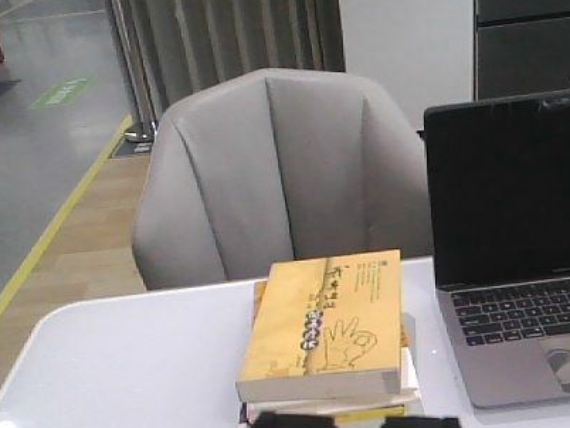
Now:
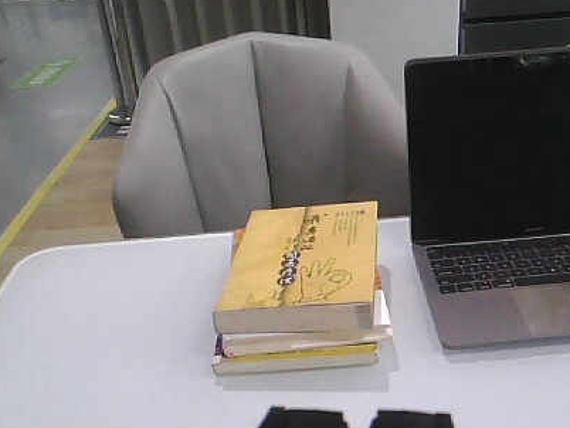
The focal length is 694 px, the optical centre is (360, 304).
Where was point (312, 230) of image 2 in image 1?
[334, 285]
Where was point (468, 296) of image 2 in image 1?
[497, 349]
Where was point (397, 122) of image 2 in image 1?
[417, 155]
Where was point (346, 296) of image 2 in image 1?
[372, 362]
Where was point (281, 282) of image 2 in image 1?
[305, 346]
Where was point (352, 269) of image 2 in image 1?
[376, 330]
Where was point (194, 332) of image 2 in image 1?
[219, 394]
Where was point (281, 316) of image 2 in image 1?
[306, 385]
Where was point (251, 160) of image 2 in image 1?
[270, 197]
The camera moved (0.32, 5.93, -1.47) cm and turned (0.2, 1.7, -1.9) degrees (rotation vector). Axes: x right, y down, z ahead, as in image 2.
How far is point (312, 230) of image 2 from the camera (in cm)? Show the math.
Match in image 1: (334, 285)
Lens distortion: small
With the camera's turn undone = (334, 285) rotated by (-0.2, -1.7, 1.9) degrees = (314, 286)
Disparity in y = 286 − 230 = 56 px
Pixels from centre = 286 − 304 = -18 px
Depth = (focal length × move down − pixels from centre × move ahead) ÷ disparity = (694 × 5.93 − (-18) × (-1.47)) ÷ 56 = (4115.42 − 26.46) ÷ 56 = 4088.96 ÷ 56 = 73.0 cm
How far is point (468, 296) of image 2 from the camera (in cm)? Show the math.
Match in image 1: (497, 349)
Lens distortion: small
With the camera's turn undone = (497, 349) rotated by (-0.2, -1.7, 1.9) degrees = (474, 355)
Disparity in y = 355 − 296 = 59 px
Pixels from centre = 355 − 304 = 51 px
Depth = (focal length × move down − pixels from centre × move ahead) ÷ disparity = (694 × 5.93 − 51 × (-1.47)) ÷ 59 = (4115.42 − (-74.97)) ÷ 59 = 4190.39 ÷ 59 = 71.0 cm
